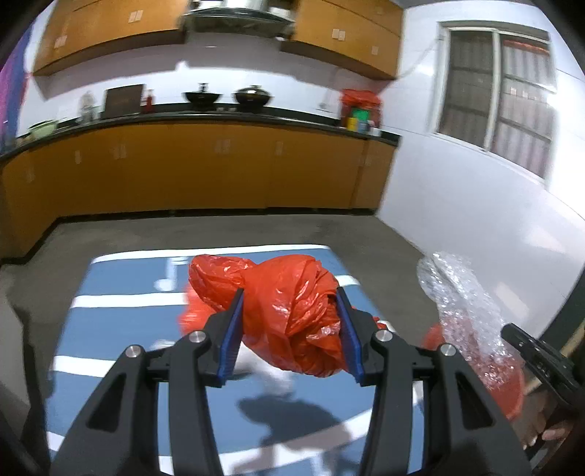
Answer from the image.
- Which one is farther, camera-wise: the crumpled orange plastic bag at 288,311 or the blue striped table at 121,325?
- the blue striped table
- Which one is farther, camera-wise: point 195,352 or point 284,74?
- point 284,74
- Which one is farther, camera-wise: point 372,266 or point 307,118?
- point 307,118
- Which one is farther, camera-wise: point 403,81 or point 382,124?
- point 382,124
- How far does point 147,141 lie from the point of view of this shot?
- 1.17 metres
